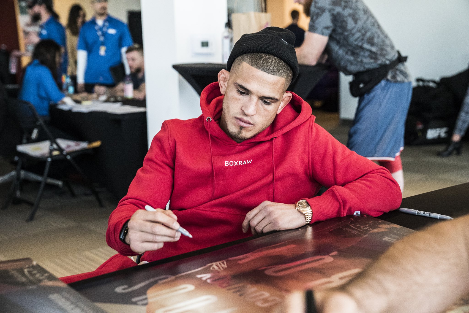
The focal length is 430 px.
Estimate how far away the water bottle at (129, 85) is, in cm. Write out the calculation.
Opposite edges: (128, 75), (128, 98)
Real size across the line of sight ≈ 22.7 cm
Size in pixels = 98 - 75 = 23 px
Distance = focal length * real size / size in pixels = 430 * 22.7 / 23 = 424.4 cm
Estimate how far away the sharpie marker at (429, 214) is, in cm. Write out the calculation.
Opposite edges: (399, 209), (452, 218)
Real size across the line of sight ≈ 12.8 cm
Size in pixels = sqrt((452 - 399)^2 + (218 - 209)^2) = 54 px
Distance = focal length * real size / size in pixels = 430 * 12.8 / 54 = 101.9 cm
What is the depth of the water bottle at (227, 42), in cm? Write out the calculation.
Opposite edges: (226, 22), (226, 62)
Real size across the line of sight ≈ 23.4 cm
Size in pixels = 62 - 22 = 40 px
Distance = focal length * real size / size in pixels = 430 * 23.4 / 40 = 251.6 cm
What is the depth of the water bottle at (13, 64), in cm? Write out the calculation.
Opposite edges: (13, 56), (12, 74)
Real size across the line of sight ≈ 27.5 cm
Size in pixels = sqrt((13 - 12)^2 + (74 - 56)^2) = 18 px
Distance = focal length * real size / size in pixels = 430 * 27.5 / 18 = 656.9 cm
